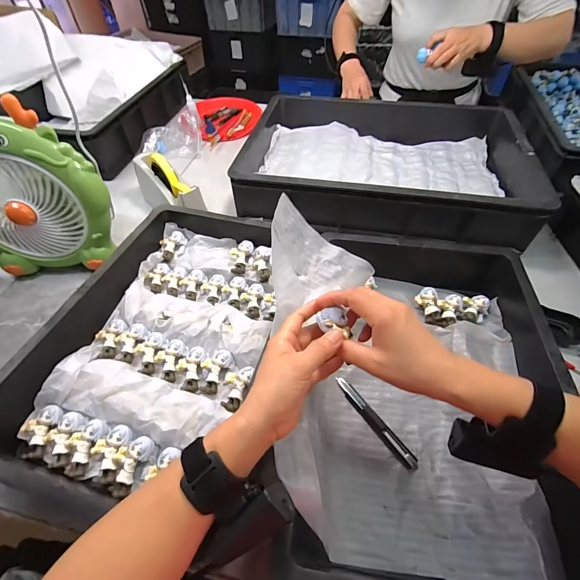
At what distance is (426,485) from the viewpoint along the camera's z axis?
38.0 centimetres

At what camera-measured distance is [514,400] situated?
0.847 feet

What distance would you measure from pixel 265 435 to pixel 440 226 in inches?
20.44

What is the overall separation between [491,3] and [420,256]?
613mm

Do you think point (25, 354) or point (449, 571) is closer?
point (449, 571)

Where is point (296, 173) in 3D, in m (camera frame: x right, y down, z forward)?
(0.015, -0.278, 0.755)

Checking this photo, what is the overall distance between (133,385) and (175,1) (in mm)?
2434

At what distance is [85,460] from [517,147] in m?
0.911

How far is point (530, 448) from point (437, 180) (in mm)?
601

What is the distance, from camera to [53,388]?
15.94 inches

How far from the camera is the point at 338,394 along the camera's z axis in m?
0.445

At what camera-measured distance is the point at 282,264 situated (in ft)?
1.158

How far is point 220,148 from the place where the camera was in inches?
35.66

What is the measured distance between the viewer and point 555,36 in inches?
26.78

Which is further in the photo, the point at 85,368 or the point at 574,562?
the point at 85,368

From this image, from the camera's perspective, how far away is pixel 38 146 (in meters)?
0.445

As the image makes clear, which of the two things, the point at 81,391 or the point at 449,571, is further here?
the point at 81,391

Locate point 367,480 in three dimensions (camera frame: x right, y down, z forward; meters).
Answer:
(0.093, 0.228, 0.378)

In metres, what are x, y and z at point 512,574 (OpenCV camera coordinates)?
(0.207, 0.266, 0.295)

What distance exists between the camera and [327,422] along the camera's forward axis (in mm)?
416

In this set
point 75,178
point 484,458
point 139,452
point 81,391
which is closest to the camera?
point 484,458

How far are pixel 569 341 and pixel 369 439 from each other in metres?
0.354

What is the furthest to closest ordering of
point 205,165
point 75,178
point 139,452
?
point 205,165 → point 75,178 → point 139,452
